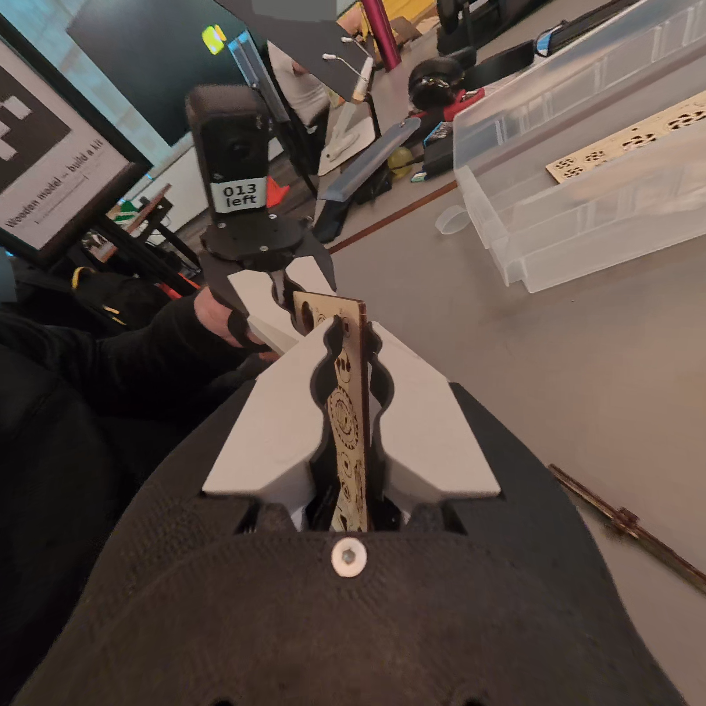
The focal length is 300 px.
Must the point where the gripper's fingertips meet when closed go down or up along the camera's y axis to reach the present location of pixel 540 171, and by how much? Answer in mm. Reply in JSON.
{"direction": "up", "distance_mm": 205}

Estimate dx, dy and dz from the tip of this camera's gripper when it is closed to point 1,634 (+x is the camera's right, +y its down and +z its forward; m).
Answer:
(-0.196, 0.171, 0.013)

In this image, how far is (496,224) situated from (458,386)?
0.798 ft

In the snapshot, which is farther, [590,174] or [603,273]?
[603,273]

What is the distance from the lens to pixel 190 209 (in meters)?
4.53

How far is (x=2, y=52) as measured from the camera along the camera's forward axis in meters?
0.38

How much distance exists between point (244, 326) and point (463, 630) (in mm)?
197

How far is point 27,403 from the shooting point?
0.23 metres

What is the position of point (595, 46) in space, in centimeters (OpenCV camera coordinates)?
(23.1, -29.2, 28.2)

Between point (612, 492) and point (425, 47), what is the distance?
1332 millimetres

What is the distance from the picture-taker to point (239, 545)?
51mm

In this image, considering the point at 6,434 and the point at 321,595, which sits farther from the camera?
the point at 6,434

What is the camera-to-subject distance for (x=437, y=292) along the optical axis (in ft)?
1.10

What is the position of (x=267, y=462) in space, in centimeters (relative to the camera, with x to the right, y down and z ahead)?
(-2.0, 2.6, 6.9)

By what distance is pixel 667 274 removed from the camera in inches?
8.83

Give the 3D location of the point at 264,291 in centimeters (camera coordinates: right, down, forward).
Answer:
(-5.9, -4.1, 19.8)

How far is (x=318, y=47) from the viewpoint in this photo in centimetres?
61.8

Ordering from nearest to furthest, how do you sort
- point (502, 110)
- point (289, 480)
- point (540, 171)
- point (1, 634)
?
point (289, 480) < point (1, 634) < point (502, 110) < point (540, 171)

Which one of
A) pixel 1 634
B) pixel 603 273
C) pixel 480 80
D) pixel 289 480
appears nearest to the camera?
pixel 289 480

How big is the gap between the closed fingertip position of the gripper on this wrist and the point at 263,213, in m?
0.15

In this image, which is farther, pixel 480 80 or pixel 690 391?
pixel 480 80

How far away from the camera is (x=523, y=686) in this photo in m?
0.04

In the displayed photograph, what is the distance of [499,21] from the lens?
681 mm

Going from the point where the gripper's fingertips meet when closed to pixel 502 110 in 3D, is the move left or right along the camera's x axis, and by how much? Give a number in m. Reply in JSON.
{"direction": "right", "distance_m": 0.161}

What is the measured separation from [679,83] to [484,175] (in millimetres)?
184

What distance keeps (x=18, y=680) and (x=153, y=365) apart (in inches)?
9.56

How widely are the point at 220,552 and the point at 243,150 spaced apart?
0.22 meters
